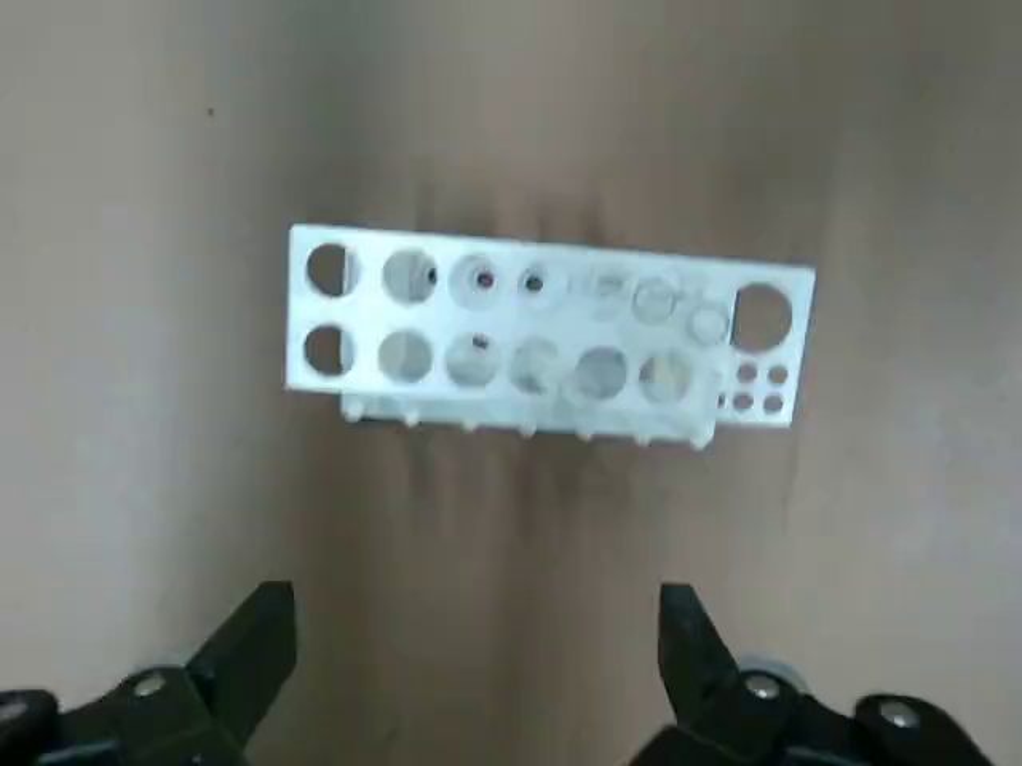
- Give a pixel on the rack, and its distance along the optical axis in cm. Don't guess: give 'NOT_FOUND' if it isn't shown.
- (543, 334), 26.3 cm
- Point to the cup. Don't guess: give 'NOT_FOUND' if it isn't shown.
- NOT_FOUND
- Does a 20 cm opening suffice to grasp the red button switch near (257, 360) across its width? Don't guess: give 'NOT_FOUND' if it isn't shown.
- NOT_FOUND
